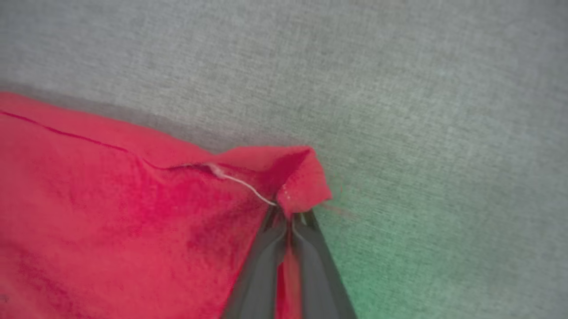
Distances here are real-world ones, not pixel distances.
- Measure how far the spot at column 482, row 81 and the spot at column 64, row 250 are from each other.
- 8.1 inches
- Measure how far the spot at column 201, row 219 and the spot at column 179, row 67 are from each other.
- 2.8 inches
- Measure how far the spot at column 199, row 110 and the spot at column 237, row 32 are from each other.
- 1.6 inches
